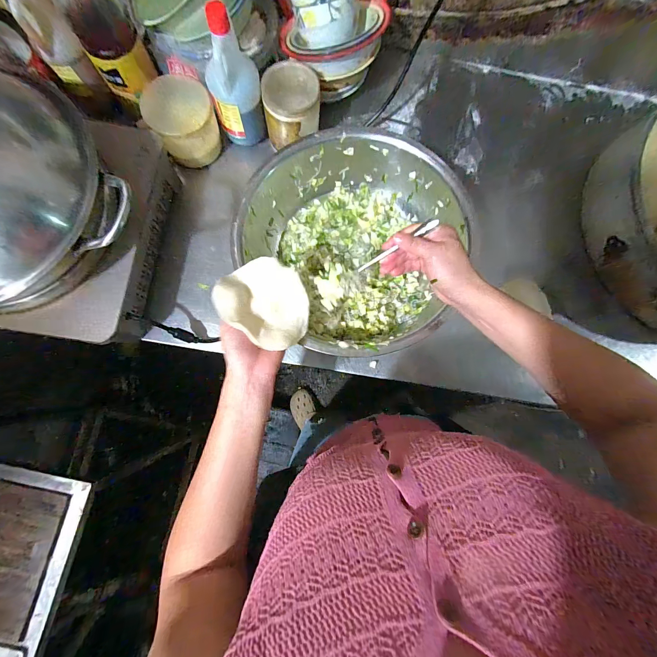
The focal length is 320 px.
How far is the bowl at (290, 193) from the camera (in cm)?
54.2
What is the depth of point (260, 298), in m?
0.40
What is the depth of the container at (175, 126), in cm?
57.7
